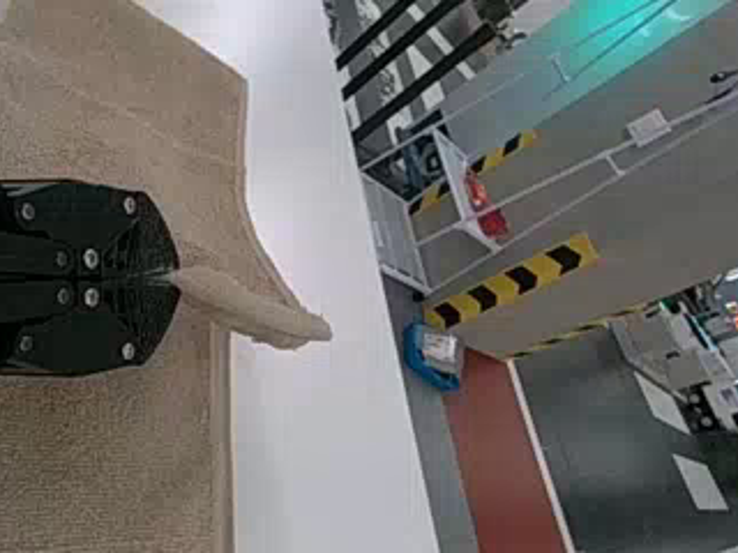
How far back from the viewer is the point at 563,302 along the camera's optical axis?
2.39 metres

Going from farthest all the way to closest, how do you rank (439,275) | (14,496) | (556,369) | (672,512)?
(672,512) > (556,369) > (439,275) > (14,496)

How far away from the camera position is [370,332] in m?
0.47

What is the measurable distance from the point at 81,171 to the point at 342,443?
10.05 inches

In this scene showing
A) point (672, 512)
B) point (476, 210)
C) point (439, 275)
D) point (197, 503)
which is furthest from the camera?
point (672, 512)

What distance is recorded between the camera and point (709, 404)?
8006mm

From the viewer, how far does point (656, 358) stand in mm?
6618

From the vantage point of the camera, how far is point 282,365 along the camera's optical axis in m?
0.36

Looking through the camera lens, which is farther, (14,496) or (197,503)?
(197,503)

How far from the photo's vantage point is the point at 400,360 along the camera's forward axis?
6.889ft

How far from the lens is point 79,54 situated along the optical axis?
12.74 inches

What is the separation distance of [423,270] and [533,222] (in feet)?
1.81

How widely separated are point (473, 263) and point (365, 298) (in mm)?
1832

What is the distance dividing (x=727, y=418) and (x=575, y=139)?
27.259 ft

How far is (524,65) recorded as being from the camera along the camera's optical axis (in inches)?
97.83

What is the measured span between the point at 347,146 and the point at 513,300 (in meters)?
1.80

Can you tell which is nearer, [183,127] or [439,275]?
[183,127]

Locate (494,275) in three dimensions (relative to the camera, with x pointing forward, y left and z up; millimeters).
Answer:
(2239, -552, 5)

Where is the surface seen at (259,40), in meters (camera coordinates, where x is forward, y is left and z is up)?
(0.572, 0.127, 0.274)

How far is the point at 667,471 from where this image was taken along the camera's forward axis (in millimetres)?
4972

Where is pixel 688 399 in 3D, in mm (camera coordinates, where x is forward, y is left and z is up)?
(7938, -4943, -1914)

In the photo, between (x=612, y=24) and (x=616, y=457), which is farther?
(x=616, y=457)

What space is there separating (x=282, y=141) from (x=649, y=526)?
13.846ft
